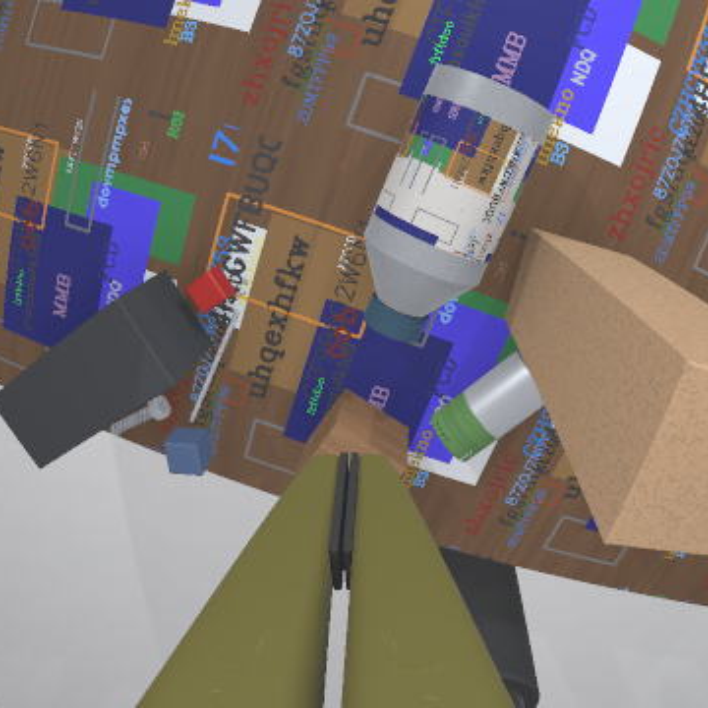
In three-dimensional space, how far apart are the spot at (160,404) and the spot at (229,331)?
~2.6 in
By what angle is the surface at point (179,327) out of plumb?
~0°
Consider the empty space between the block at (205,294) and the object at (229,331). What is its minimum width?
~0.3 in
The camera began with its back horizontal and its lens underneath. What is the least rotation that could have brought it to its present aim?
~22°
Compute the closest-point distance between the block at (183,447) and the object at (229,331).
~0.2 in
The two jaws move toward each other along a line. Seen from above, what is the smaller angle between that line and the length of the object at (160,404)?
~26°
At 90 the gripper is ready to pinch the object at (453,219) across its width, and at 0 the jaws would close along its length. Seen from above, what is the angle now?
~67°
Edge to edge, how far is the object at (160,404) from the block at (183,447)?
~0.4 in
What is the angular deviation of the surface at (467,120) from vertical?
~74°
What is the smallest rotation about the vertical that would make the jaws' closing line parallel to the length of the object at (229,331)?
~61°
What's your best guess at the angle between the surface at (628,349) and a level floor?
~90°
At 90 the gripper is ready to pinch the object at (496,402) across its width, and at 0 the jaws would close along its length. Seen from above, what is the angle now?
~40°
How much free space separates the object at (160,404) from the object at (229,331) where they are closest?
~0.5 in
